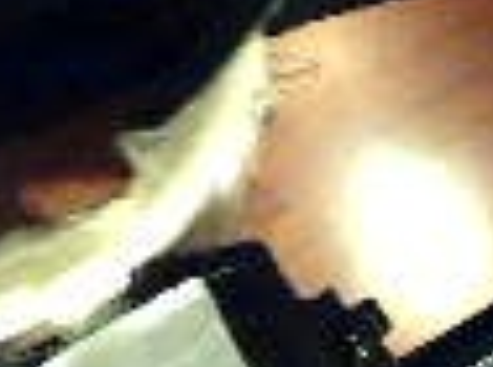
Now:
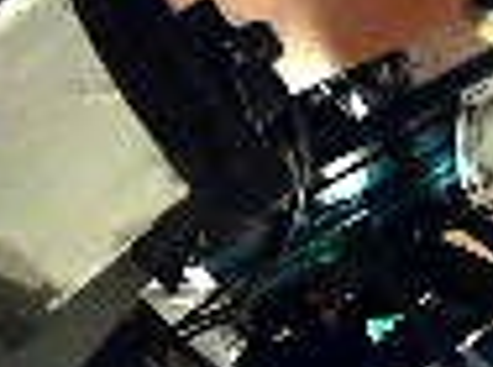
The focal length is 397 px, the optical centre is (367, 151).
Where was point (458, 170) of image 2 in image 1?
out of view
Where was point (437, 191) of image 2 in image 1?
out of view
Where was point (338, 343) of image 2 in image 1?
out of view
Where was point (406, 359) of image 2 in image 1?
out of view
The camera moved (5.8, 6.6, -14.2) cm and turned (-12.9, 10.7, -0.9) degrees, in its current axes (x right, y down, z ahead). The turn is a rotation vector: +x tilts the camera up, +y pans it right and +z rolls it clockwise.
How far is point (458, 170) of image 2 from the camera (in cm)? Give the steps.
In image 1: out of view, so can't triangulate
Estimated depth ≈ 51.1 cm
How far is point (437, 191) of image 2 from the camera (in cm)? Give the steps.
In image 1: out of view, so can't triangulate
Estimated depth ≈ 52.0 cm
